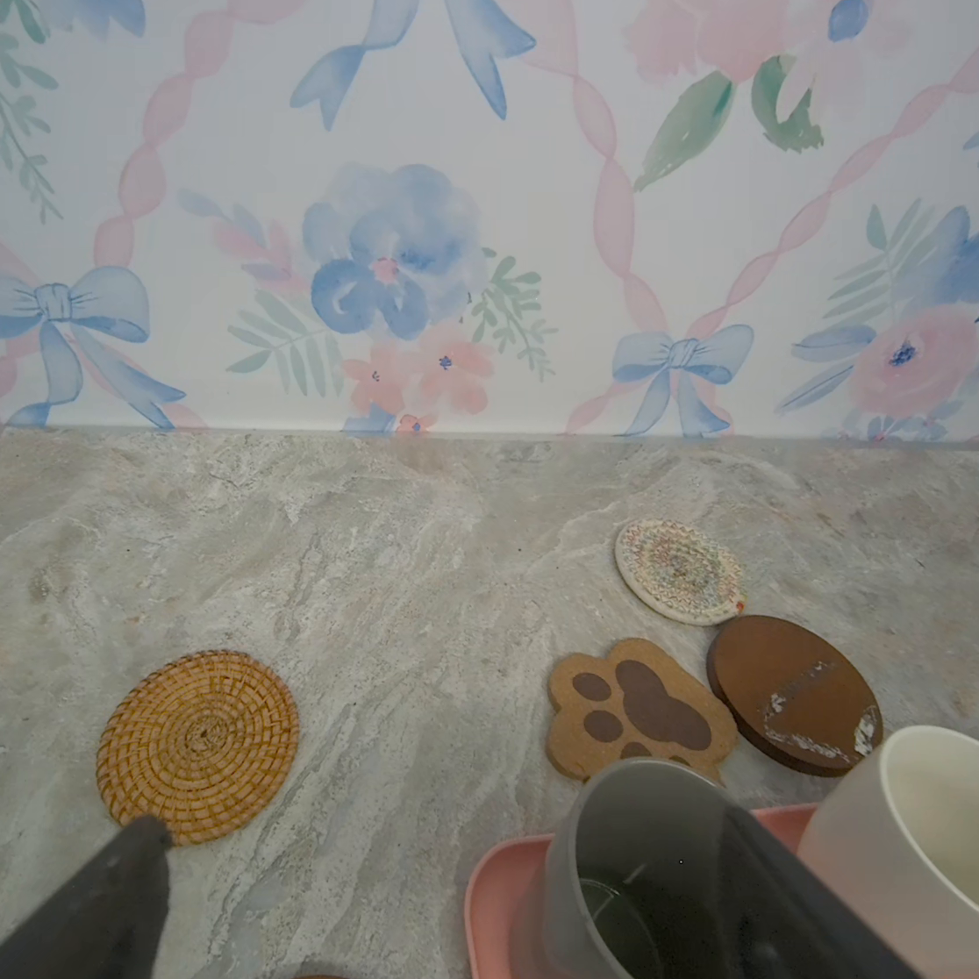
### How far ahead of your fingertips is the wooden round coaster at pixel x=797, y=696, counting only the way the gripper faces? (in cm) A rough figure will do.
23

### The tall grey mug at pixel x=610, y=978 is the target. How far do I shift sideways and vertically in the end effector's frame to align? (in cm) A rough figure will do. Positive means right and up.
6, -12

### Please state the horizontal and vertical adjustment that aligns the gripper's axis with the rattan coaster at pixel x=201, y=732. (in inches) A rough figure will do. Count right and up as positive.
-5, -7

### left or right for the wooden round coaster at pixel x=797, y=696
right

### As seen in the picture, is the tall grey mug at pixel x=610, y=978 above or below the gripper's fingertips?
below

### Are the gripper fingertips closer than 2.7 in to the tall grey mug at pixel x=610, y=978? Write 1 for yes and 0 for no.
0

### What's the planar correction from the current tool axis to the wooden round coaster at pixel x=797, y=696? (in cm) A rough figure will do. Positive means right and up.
24, -19

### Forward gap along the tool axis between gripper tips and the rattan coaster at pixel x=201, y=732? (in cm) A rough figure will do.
18

